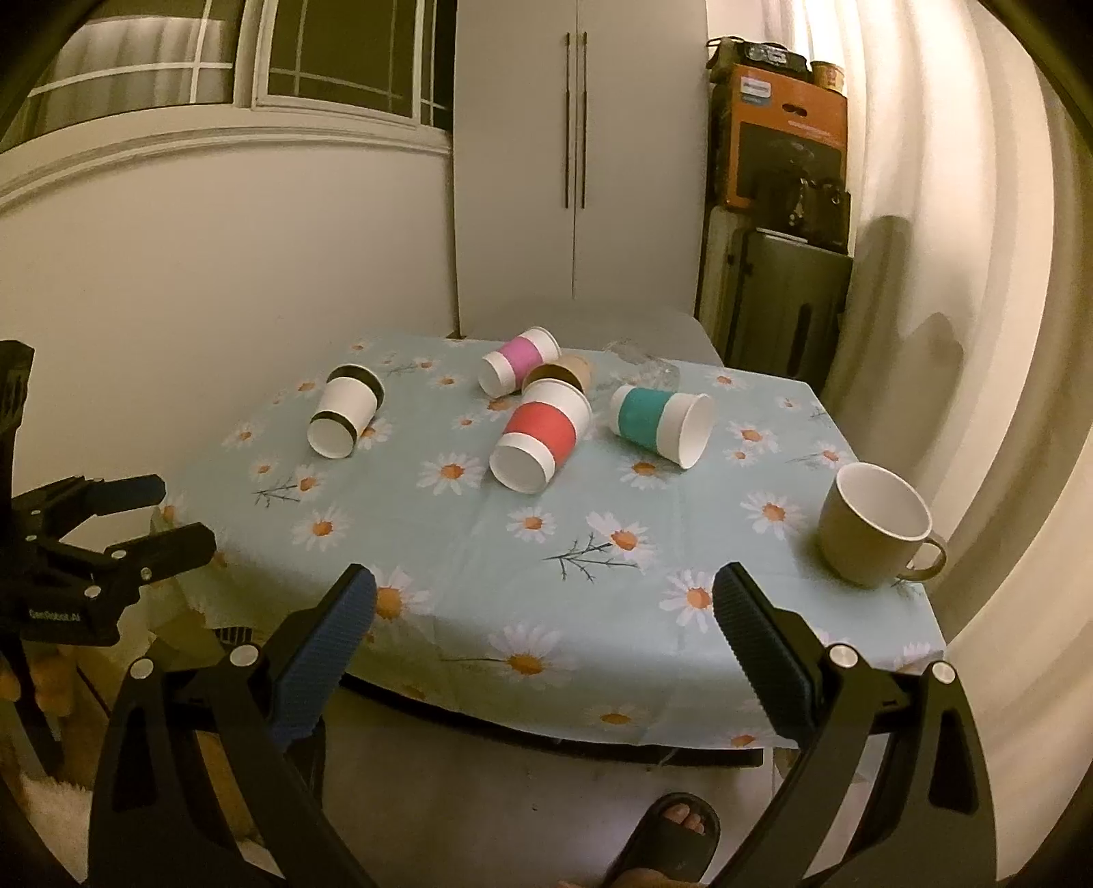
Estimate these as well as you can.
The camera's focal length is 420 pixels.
- Keeping the beige mug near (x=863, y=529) where it is, which way must the red-sleeved cup near (x=544, y=429) be moved to reach it, right or left?
- right
- Is the red-sleeved cup near (x=544, y=429) more than 47 mm in width?
- yes
- To place the pink cup near (x=503, y=371) at the beige mug, which direction across the image would it travel, left or right?
- right
- Answer down or up: on screen, which way is the pink cup near (x=503, y=371) from the beige mug?
- up
- Measured from the camera, is the pink cup near (x=503, y=371) closer or farther than the beige mug?
- farther
- To end up at the red-sleeved cup near (x=544, y=429), does the beige mug have to move farther from the camera or closer to it?
- farther
